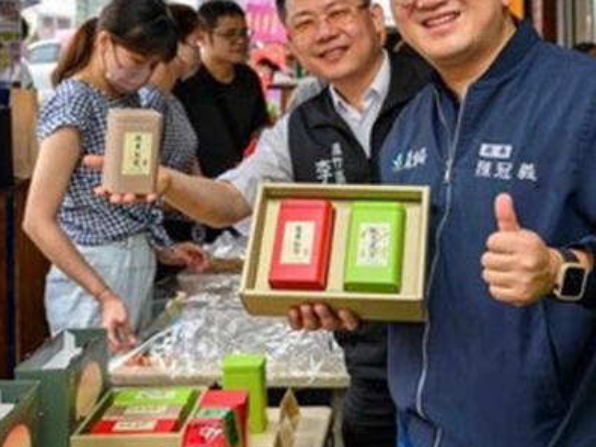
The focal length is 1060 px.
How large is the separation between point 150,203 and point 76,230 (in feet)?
0.69

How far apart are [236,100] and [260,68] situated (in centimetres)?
330

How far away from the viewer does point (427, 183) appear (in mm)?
1745

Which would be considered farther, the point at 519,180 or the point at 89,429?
the point at 89,429

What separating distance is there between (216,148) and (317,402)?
1638mm

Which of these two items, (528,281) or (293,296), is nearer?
(528,281)

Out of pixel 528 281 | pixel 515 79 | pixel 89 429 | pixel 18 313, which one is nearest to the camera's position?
pixel 528 281

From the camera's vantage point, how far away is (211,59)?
472cm

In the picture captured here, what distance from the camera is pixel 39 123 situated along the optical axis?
9.42ft

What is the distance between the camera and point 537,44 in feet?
5.66

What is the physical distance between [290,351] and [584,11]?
355 inches

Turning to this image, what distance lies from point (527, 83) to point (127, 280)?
158 cm

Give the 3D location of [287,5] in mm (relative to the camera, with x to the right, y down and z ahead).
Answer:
(-20, -483, 2388)

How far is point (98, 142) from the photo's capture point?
9.29ft

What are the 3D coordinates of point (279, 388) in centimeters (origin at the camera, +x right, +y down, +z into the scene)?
(-5, 44, 280)

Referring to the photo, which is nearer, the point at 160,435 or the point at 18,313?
the point at 160,435

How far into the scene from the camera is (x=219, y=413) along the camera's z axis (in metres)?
1.88

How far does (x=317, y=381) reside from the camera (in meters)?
2.58

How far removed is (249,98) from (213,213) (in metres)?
2.40

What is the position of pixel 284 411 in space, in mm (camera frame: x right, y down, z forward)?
(-26, 385, 2173)

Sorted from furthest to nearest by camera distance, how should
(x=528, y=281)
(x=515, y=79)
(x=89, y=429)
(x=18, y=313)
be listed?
(x=18, y=313)
(x=89, y=429)
(x=515, y=79)
(x=528, y=281)

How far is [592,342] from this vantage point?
61.2 inches

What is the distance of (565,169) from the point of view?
158 centimetres
